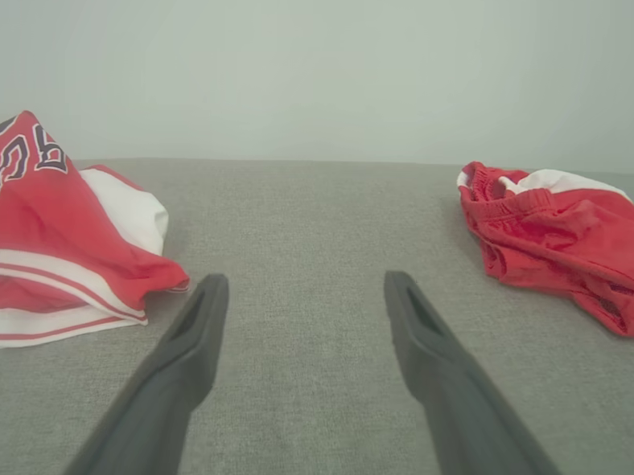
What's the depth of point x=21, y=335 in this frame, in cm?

It's about 21.8 centimetres away.

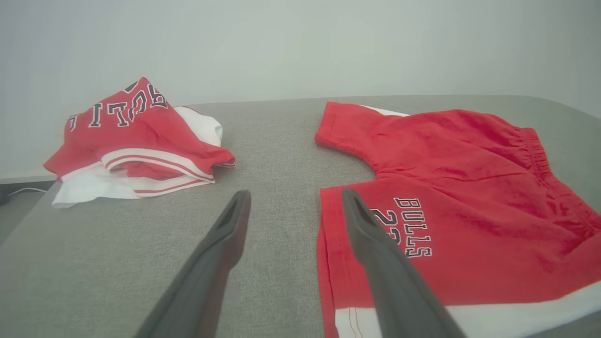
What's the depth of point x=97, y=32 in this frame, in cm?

It's about 50.9 centimetres away.

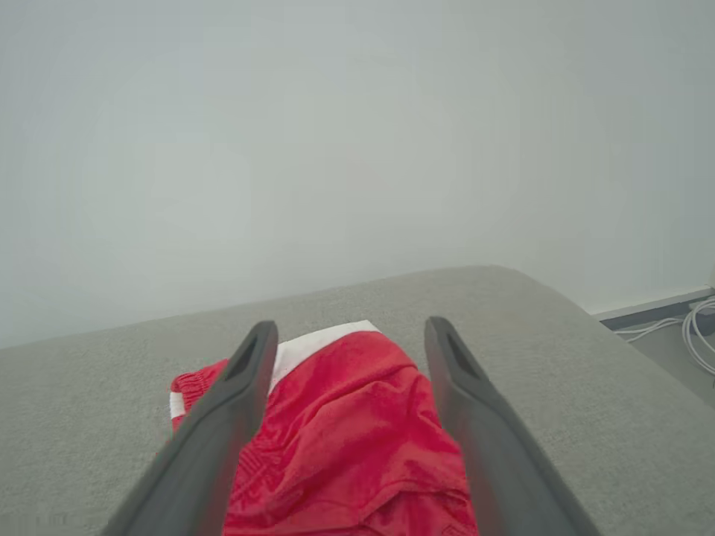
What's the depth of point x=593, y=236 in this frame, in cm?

It's about 72.0 centimetres away.

